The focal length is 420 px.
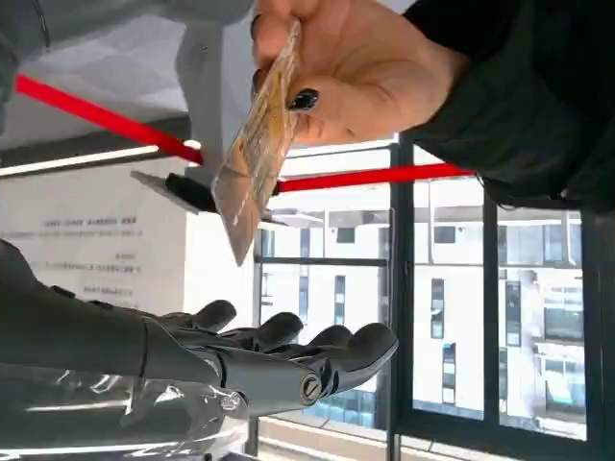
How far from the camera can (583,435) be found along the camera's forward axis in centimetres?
309.8

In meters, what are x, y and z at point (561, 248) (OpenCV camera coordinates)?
(1.963, 0.138, 3.350)

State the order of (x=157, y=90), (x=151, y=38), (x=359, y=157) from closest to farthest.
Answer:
1. (x=151, y=38)
2. (x=157, y=90)
3. (x=359, y=157)

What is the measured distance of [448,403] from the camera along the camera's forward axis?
351.3 centimetres

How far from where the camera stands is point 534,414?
3.235 m

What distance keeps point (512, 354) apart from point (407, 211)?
55.53 inches

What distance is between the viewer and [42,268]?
4.230 metres

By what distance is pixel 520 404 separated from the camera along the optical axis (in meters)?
3.287

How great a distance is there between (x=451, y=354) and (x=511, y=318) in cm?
56.4

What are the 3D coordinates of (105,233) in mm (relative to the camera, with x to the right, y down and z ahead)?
(-1952, 31, 3866)

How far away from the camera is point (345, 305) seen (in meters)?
4.106

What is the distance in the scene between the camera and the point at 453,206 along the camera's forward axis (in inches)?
147.22

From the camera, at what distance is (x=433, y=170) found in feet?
4.626

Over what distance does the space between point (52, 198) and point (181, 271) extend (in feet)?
6.979

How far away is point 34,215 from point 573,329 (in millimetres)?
5306

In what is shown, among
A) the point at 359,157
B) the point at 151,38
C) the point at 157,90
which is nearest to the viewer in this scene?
the point at 151,38

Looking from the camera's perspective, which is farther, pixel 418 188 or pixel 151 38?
pixel 418 188

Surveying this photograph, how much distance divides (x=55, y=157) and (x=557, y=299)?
509.9cm

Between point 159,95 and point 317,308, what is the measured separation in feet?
8.113

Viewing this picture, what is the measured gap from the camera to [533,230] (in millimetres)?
3452

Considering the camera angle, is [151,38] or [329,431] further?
[329,431]

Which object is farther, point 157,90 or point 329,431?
point 329,431

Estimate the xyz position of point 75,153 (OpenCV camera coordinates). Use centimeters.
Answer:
(-252.4, -84.3, 433.1)
